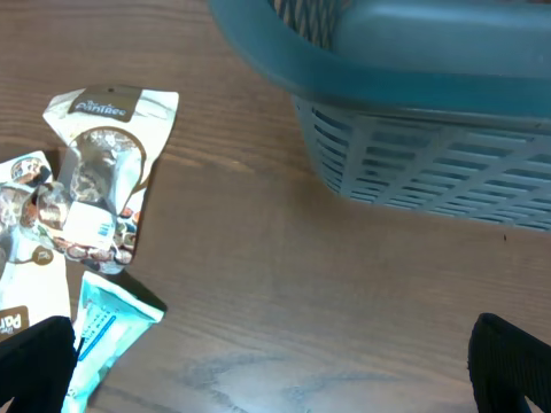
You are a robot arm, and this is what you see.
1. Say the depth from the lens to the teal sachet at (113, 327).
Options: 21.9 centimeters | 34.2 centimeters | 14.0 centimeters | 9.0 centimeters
34.2 centimeters
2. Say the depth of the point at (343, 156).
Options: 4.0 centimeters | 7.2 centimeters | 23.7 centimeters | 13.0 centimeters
23.7 centimeters
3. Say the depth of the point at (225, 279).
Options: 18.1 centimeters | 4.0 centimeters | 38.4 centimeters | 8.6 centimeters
38.4 centimeters
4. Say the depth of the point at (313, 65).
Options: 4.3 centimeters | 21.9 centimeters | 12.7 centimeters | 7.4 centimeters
12.7 centimeters
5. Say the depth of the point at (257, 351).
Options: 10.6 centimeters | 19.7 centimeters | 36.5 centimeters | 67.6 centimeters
36.5 centimeters
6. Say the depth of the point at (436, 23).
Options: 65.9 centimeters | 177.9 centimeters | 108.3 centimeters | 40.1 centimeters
40.1 centimeters
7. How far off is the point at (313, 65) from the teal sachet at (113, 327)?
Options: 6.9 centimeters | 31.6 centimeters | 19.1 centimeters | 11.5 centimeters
31.6 centimeters
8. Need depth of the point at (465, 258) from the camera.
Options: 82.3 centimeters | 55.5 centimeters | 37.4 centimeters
37.4 centimeters
